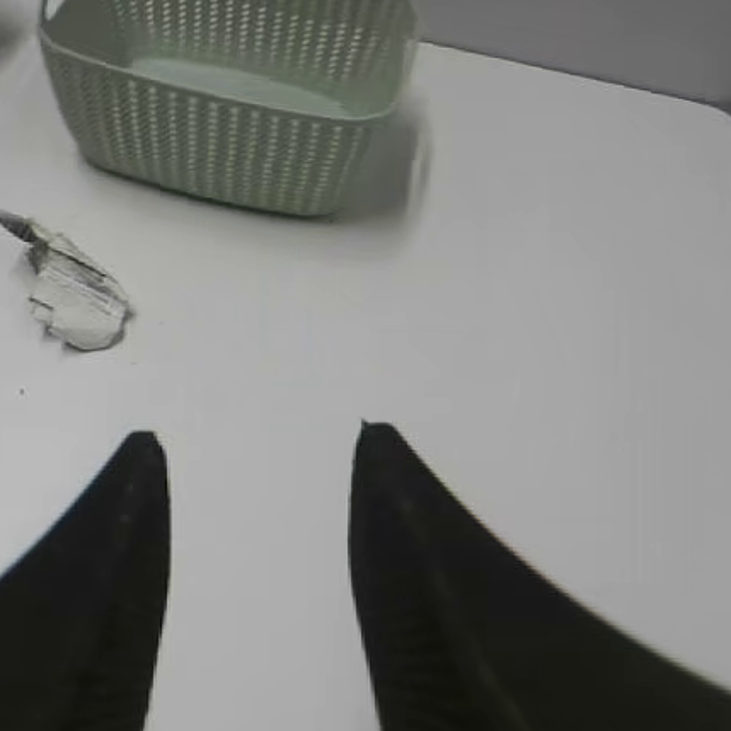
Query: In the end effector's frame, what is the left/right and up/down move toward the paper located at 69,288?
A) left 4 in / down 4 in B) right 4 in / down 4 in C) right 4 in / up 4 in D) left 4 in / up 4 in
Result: A
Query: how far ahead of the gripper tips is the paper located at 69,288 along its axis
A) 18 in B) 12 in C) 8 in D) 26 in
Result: B
